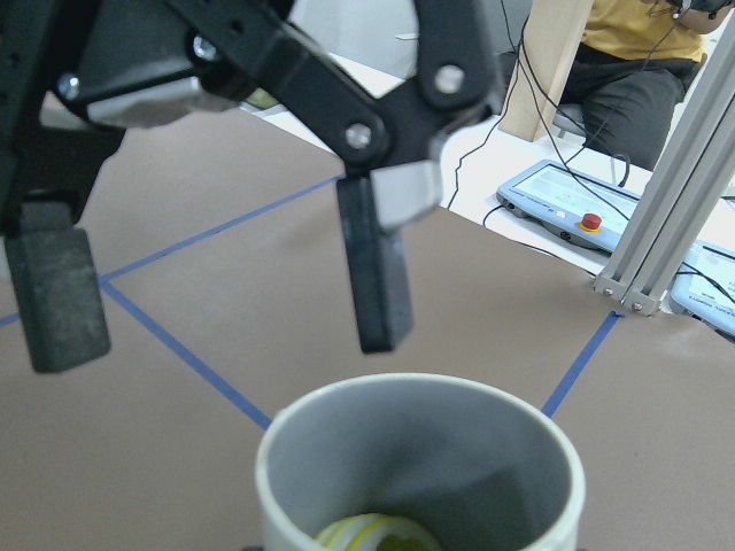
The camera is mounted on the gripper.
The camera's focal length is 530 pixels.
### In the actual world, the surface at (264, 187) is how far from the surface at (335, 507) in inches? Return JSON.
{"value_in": 22}

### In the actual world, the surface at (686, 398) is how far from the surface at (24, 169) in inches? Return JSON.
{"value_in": 21}

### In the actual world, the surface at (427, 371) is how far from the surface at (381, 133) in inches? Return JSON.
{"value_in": 16}

